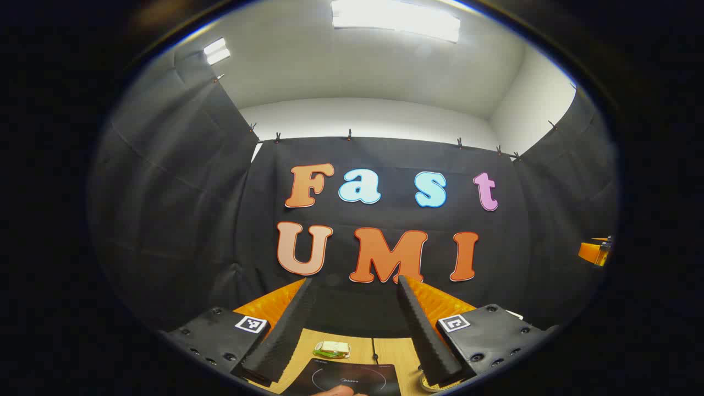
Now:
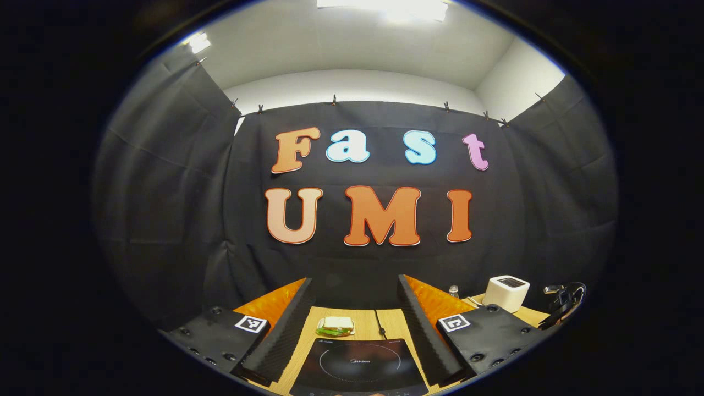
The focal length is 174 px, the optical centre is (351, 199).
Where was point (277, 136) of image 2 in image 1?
[292, 169]
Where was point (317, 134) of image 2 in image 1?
[331, 171]
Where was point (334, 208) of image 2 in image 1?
[342, 246]
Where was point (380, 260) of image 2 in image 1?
[382, 296]
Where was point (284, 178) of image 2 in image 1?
[296, 213]
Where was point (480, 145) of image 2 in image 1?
[491, 184]
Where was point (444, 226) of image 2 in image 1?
[448, 267]
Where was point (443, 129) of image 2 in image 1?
[454, 169]
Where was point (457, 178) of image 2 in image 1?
[465, 220]
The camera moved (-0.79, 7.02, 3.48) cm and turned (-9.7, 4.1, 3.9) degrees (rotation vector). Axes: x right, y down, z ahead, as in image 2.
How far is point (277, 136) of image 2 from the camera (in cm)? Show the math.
Match in image 1: (292, 169)
Lens distortion: too large to triangulate
Depth ≈ 85.1 cm
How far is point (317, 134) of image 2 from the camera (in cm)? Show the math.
Match in image 1: (331, 171)
Lens distortion: too large to triangulate
Depth ≈ 83.6 cm
